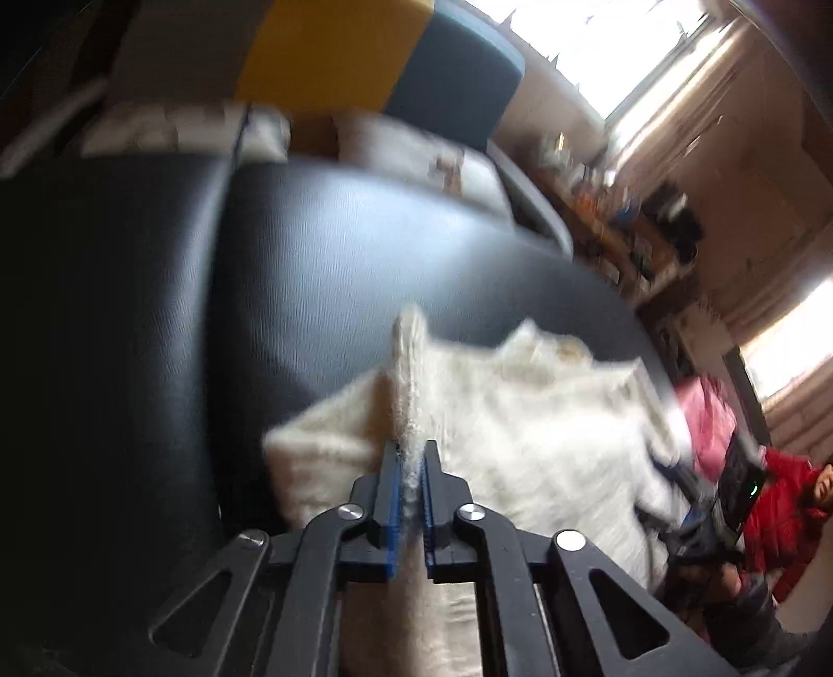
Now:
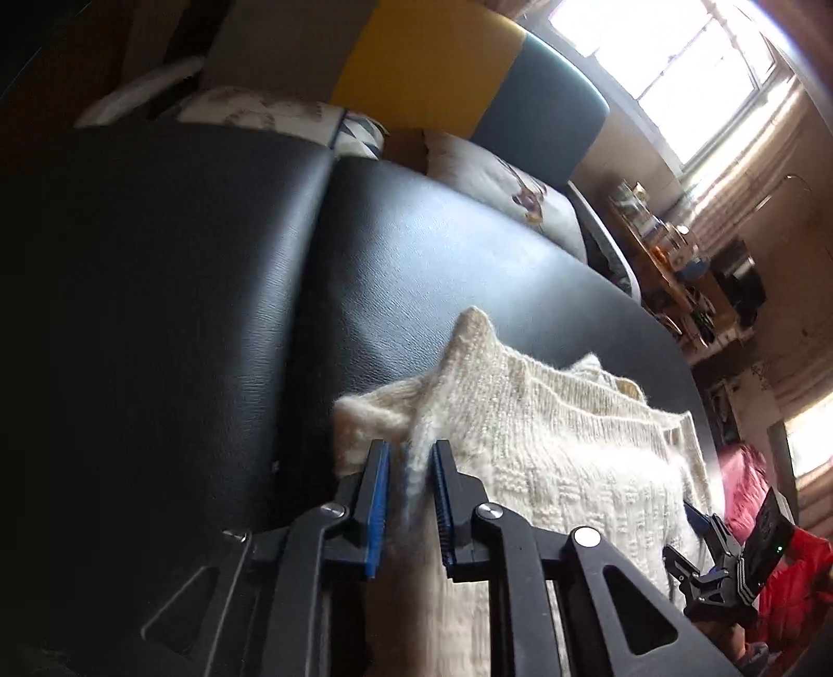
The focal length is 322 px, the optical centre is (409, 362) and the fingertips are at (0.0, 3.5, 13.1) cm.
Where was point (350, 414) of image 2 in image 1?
[283, 450]
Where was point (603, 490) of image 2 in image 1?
[562, 469]
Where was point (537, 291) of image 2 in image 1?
[462, 266]
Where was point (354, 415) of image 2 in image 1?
[288, 450]
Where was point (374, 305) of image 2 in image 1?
[287, 321]
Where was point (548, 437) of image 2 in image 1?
[498, 426]
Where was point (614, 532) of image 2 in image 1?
[581, 509]
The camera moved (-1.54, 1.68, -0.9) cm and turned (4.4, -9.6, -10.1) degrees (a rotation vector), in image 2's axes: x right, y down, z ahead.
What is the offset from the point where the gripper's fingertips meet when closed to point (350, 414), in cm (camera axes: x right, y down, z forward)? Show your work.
Match in image 1: (283, 450)
Lens distortion: too large to triangulate
Depth by eye ≈ 13.9 cm
Right of the camera = (x - centre x) × depth / focal length = (350 - 409) × 13.9 / 322 = -2.5 cm
Down from the camera = (y - centre y) × depth / focal length = (414 - 362) × 13.9 / 322 = 2.2 cm
From the fingertips = (right, down, depth) - fingertips = (-2.5, 2.2, 13.9) - (0.0, 3.5, 13.1) = (-2.5, -1.3, 0.8) cm
Is that point where the fingertips would close? maybe
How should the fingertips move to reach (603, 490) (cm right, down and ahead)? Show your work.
Match in image 1: (562, 469)
Lens distortion: too large to triangulate
Depth by eye ≈ 15.7 cm
Right of the camera ≈ 11.7 cm
Down from the camera ≈ 7.7 cm
From the fingertips = (right, down, depth) - fingertips = (11.7, 7.7, 15.7) - (0.0, 3.5, 13.1) = (11.7, 4.2, 2.6) cm
Is that point where the fingertips would close? no
